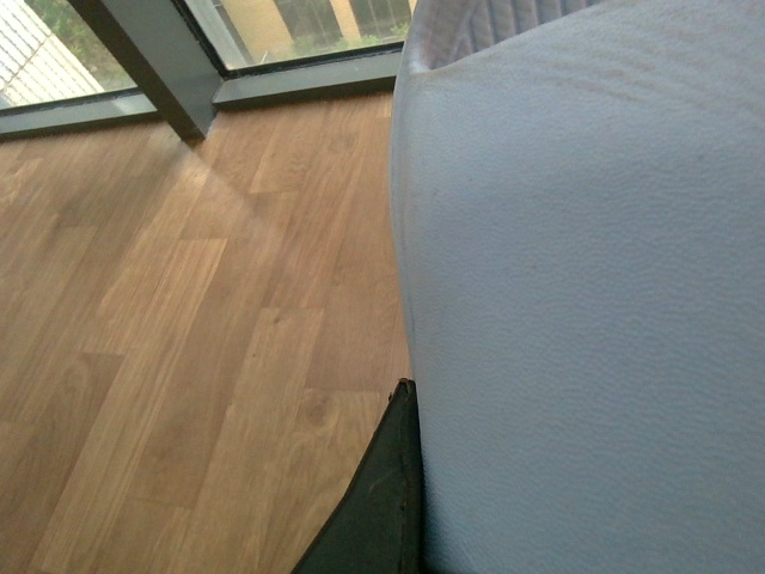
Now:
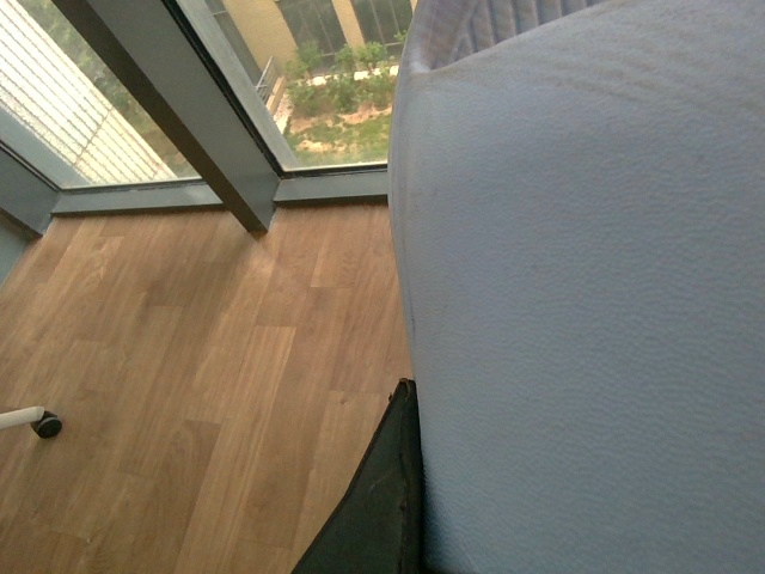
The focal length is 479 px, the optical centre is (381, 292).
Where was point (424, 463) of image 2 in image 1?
on the gripper
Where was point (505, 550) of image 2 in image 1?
on the gripper
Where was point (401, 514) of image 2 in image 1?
on the gripper
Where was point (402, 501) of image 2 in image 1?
on the gripper
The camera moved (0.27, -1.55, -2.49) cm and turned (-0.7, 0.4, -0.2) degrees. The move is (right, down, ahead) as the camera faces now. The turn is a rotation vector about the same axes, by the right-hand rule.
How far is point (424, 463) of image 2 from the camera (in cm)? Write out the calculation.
Same point in image 1: it moves with the camera, so can't triangulate
Estimated depth ≈ 7.4 cm
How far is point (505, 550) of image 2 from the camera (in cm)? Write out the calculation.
Same point in image 1: it moves with the camera, so can't triangulate
Estimated depth ≈ 6.1 cm
